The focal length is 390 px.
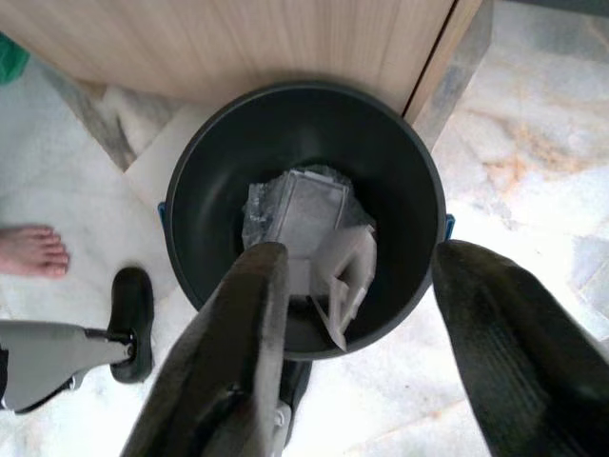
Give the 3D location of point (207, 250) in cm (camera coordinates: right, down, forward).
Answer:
(-12.4, 3.2, 50.3)

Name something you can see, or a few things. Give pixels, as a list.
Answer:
- crumpled clear plastic pack [296, 205]

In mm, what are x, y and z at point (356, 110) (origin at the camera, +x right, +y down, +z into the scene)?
(62, -133, 436)

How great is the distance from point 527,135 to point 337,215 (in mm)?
373

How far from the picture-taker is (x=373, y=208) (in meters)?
0.59

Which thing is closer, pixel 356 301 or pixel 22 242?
pixel 356 301

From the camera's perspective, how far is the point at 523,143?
67.5cm

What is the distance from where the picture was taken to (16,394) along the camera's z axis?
38.9cm

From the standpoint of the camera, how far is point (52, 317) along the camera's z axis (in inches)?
27.35

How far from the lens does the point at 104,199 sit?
710 millimetres

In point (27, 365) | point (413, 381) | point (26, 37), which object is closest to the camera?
point (27, 365)

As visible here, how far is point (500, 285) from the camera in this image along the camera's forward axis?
0.233 feet

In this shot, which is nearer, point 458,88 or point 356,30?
point 356,30

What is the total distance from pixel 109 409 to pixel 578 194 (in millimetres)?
906

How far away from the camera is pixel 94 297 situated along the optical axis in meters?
0.69

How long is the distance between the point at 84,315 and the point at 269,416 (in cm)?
74.9

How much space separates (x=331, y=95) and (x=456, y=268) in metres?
0.37

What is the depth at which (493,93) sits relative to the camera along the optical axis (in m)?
0.68
